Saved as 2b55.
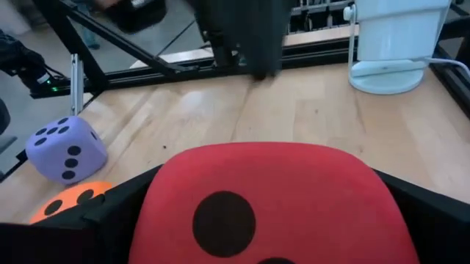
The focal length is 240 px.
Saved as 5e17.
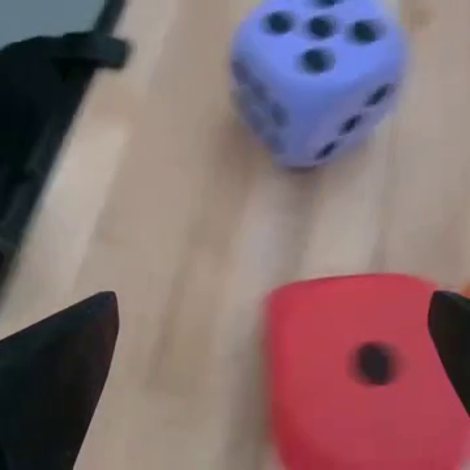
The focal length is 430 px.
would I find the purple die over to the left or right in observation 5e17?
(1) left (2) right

2

